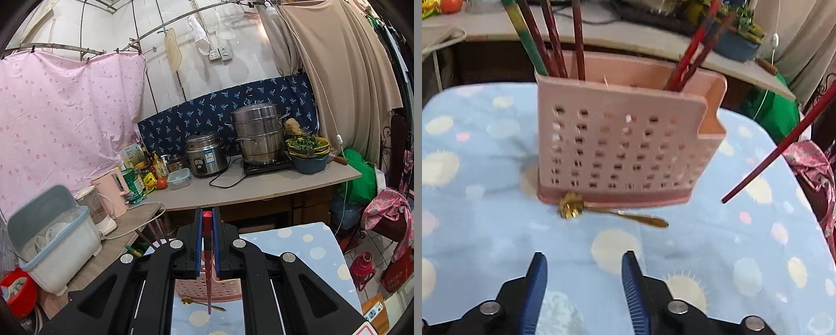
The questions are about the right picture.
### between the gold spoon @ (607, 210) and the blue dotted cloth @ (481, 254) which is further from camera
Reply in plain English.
Of the two, the gold spoon @ (607, 210) and the blue dotted cloth @ (481, 254), the farther is the gold spoon.

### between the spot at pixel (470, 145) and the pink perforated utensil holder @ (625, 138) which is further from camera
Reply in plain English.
Of the two, the spot at pixel (470, 145) and the pink perforated utensil holder @ (625, 138), the farther is the spot at pixel (470, 145).

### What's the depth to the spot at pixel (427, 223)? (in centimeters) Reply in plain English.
The spot at pixel (427, 223) lies at roughly 20.9 centimeters from the camera.

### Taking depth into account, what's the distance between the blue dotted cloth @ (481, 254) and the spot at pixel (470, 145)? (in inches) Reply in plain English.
Measured in 3D, the distance from the blue dotted cloth @ (481, 254) to the spot at pixel (470, 145) is 6.3 inches.

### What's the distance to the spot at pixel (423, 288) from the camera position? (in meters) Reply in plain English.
The spot at pixel (423, 288) appears at a camera distance of 0.165 meters.

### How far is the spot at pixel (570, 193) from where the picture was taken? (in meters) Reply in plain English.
The distance from the camera to the spot at pixel (570, 193) is 0.267 meters.

